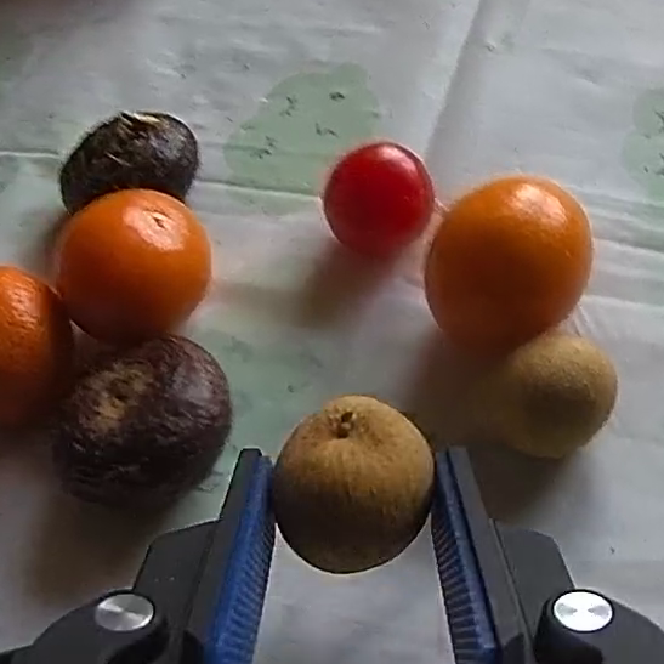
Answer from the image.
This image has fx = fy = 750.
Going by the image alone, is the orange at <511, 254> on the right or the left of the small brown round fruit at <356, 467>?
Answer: Right
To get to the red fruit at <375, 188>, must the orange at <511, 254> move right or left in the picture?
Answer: Left
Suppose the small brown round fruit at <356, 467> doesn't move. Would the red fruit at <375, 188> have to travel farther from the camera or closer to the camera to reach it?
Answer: Closer
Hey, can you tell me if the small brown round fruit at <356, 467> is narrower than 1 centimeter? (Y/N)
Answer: N
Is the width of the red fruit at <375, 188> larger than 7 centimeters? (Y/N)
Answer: N
